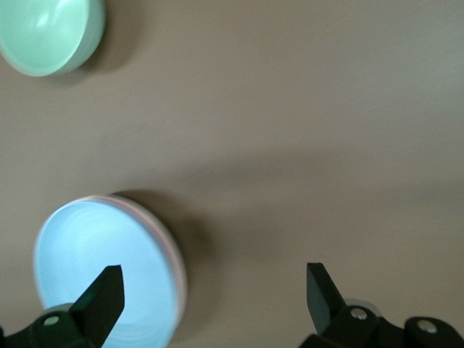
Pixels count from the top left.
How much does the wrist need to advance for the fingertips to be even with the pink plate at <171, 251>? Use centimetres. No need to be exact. 16 centimeters
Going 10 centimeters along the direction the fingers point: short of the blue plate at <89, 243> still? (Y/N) Y
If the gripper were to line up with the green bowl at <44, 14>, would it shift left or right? Left
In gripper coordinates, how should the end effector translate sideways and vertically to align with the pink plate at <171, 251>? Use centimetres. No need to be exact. 6 centimeters to the left / 6 centimeters down
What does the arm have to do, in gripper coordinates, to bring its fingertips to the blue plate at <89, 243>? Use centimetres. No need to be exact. 16 centimeters to the left / 6 centimeters down / 19 centimeters forward
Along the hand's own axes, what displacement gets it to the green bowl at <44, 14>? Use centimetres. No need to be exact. 20 centimeters to the left / 20 centimeters up / 21 centimeters forward
